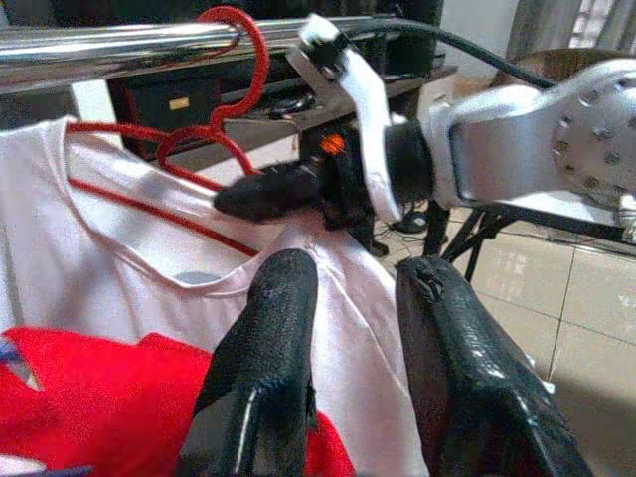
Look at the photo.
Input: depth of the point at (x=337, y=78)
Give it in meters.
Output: about 0.204 meters
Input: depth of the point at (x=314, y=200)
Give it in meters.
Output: about 0.237 meters
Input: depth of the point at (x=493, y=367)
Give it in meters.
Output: about 0.060 meters
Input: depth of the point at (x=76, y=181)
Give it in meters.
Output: about 0.291 meters
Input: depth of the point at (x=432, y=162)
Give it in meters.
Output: about 0.216 meters
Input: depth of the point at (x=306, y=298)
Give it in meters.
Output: about 0.078 meters
